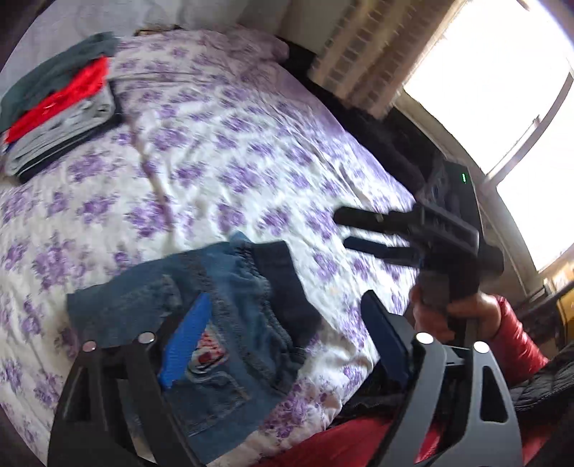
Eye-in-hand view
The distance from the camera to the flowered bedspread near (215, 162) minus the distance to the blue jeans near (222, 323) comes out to 14.3 cm.
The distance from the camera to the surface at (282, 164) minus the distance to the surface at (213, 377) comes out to 23.6 cm.
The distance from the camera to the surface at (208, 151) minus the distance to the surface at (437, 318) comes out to 18.7 cm.
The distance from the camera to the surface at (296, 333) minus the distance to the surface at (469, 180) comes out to 7.3 cm.
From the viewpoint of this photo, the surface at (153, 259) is 21.6 cm away.
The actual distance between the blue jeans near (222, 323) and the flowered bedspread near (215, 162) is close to 25.7 cm.
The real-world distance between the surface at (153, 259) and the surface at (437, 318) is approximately 29.8 cm.
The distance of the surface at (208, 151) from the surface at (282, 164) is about 13.9 cm.
